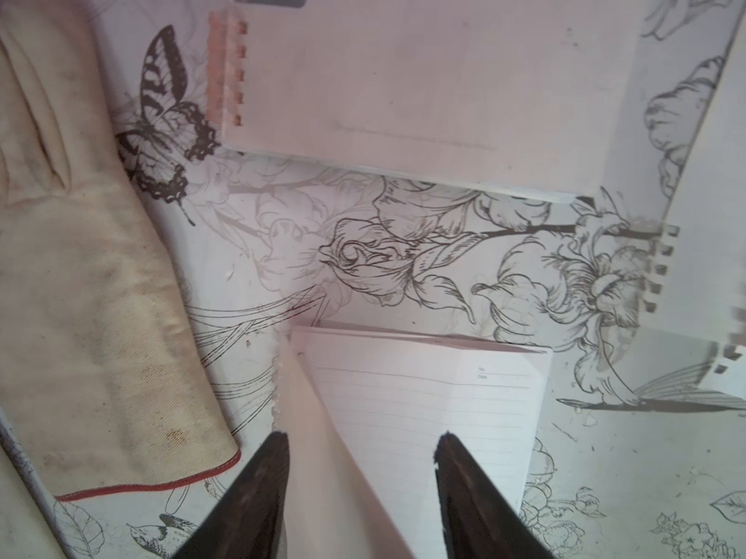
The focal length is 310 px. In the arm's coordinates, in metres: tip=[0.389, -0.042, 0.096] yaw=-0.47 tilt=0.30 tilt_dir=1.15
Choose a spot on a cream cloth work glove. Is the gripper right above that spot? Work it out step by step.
Cream cloth work glove: at (53, 242)
Going straight down, the gripper lands at: (367, 341)
Offset right in the image ≈ -0.152 m
Offset up in the image ≈ 0.055 m
Image right, in the arm's axes = (cos(yaw), sin(yaw)) = (cos(-0.47), sin(-0.47)) = (0.892, -0.453)
Image up, in the arm's axes = (-sin(yaw), cos(yaw)) = (0.453, 0.892)
Move = offset right × image right + offset up × image up = -0.152 × (0.892, -0.453) + 0.055 × (0.453, 0.892) = (-0.111, 0.118) m
New position = tip + move = (0.389, -0.042) + (-0.111, 0.118) = (0.278, 0.076) m
Distance to move = √((-0.111)² + 0.118²) = 0.162 m
Lined up (within 0.02 m)? 0.162 ≥ 0.02, so no
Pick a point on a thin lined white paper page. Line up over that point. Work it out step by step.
Thin lined white paper page: at (417, 411)
Going straight down, the gripper lands at: (367, 341)
Offset right in the image ≈ 0.029 m
Offset up in the image ≈ -0.041 m
Image right, in the arm's axes = (cos(yaw), sin(yaw)) = (cos(-0.47), sin(-0.47)) = (0.892, -0.453)
Image up, in the arm's axes = (-sin(yaw), cos(yaw)) = (0.453, 0.892)
Move = offset right × image right + offset up × image up = 0.029 × (0.892, -0.453) + (-0.041) × (0.453, 0.892) = (0.007, -0.050) m
New position = tip + move = (0.389, -0.042) + (0.007, -0.050) = (0.396, -0.092) m
Distance to move = √(0.007² + (-0.050)²) = 0.050 m
Lined up already (within 0.02 m)? 0.050 ≥ 0.02, so no
